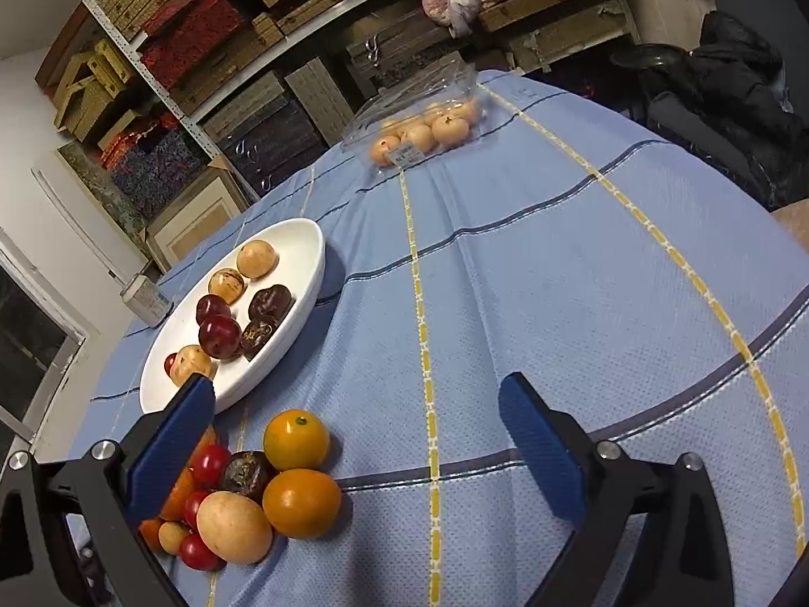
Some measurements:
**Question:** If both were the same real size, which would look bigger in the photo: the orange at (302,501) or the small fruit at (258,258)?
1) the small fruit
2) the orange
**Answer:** 2)

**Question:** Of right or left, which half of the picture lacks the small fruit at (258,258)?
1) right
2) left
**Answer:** 1)

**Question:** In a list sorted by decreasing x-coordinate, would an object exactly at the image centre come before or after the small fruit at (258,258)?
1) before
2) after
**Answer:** 1)

